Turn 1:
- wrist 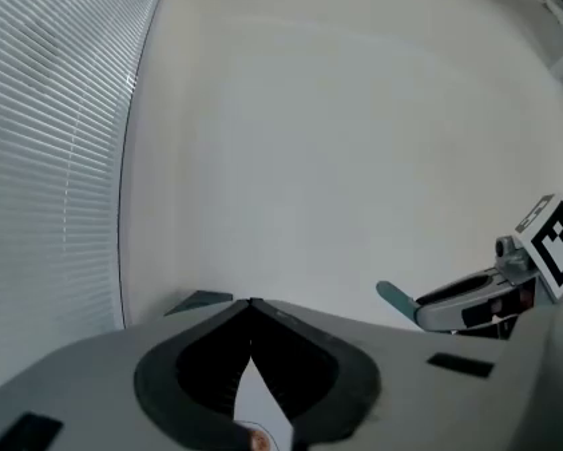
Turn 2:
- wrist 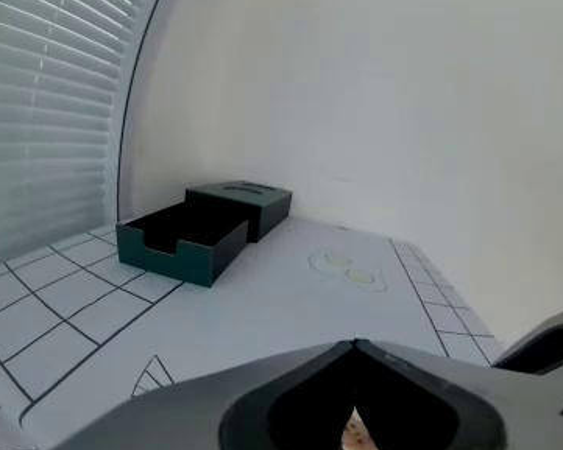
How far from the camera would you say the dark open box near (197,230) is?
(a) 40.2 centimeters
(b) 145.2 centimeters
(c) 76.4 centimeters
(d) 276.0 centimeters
a
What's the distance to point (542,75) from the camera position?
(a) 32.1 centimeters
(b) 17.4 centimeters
a
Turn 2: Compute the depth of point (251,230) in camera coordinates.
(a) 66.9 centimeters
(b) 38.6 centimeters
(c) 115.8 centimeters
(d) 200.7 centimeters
b
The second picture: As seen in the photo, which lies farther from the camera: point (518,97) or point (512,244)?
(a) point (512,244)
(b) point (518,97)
a
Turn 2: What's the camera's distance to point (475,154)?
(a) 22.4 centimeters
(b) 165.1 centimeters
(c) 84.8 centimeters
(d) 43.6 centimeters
d
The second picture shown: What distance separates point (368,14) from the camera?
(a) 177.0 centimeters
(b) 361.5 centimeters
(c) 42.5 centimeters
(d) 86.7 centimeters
c
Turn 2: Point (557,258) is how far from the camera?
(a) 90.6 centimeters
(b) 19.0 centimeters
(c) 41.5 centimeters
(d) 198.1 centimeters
c
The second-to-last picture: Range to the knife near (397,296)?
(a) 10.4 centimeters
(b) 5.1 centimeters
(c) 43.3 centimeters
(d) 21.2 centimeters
d
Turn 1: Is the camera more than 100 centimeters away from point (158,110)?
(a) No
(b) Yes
a
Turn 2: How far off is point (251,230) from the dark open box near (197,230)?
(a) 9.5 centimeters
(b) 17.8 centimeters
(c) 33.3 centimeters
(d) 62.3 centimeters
a
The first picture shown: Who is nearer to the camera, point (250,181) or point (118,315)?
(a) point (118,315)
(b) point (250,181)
a
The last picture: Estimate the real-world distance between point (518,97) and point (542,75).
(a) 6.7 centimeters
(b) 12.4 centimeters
b
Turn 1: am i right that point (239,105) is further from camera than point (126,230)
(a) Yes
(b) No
a
